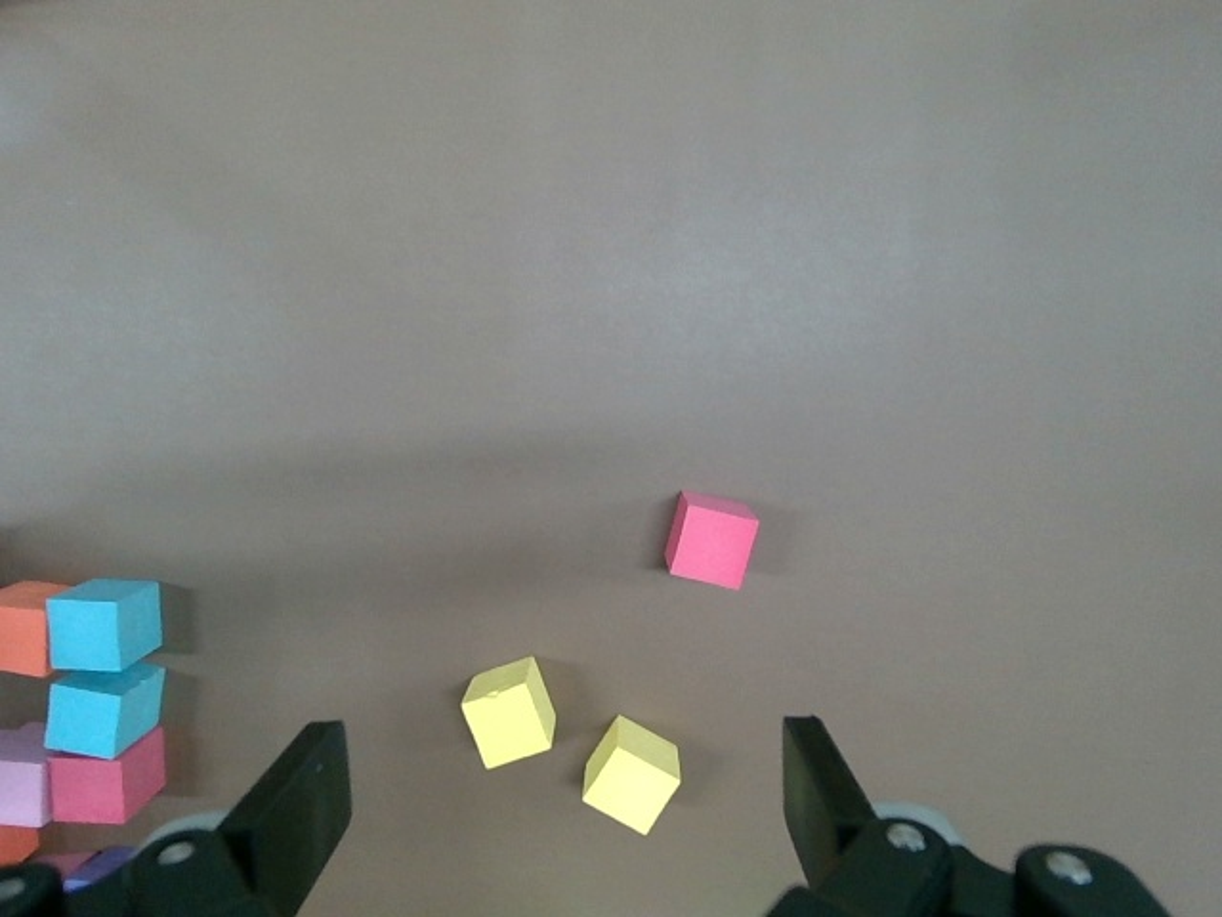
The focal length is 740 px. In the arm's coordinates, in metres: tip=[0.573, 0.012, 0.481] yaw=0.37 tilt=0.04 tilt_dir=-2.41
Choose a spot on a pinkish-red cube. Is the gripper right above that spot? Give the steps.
Pinkish-red cube: pixel (715, 530)
Going straight down, the gripper lands at: (617, 458)
Error right in the picture ≈ 0.079 m
Error up in the picture ≈ -0.051 m
Picture right, in the arm's axes = (cos(yaw), sin(yaw)) = (cos(0.37), sin(0.37)) = (0.932, 0.362)
Picture up, in the arm's axes = (-sin(yaw), cos(yaw)) = (-0.362, 0.932)
Move = error right × picture right + error up × picture up = 0.079 × (0.932, 0.362) + (-0.051) × (-0.362, 0.932) = (0.092, -0.019) m
Target = tip + move = (0.573, 0.012) + (0.092, -0.019) = (0.665, -0.007) m
Length of the move = √(0.092² + (-0.019)²) = 0.094 m
Lined up (within 0.02 m)? 0.094 ≥ 0.02, so no
